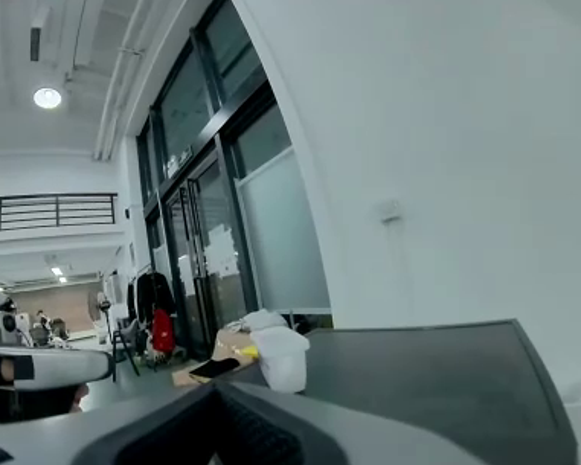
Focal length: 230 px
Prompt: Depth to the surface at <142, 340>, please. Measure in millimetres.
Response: roughly 2533 millimetres

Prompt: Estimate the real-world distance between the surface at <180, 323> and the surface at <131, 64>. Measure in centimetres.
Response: roughly 423 centimetres

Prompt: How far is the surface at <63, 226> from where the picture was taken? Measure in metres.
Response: roughly 3.16 metres

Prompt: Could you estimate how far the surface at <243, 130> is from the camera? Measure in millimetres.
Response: roughly 2181 millimetres

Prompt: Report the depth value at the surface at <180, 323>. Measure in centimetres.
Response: roughly 279 centimetres

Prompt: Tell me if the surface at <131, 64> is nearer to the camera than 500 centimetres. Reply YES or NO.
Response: YES

